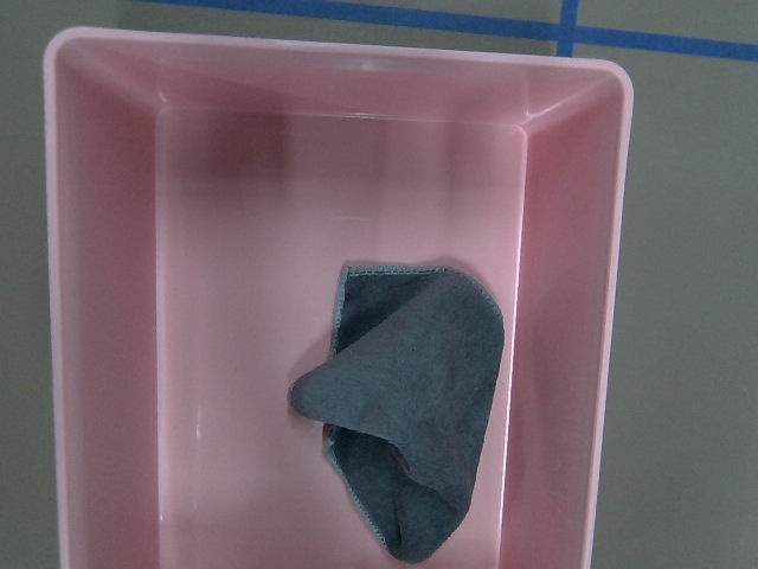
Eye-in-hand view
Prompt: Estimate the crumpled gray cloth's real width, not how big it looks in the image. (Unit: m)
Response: Probably around 0.124 m.

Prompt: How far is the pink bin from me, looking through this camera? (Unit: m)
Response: Around 0.288 m.

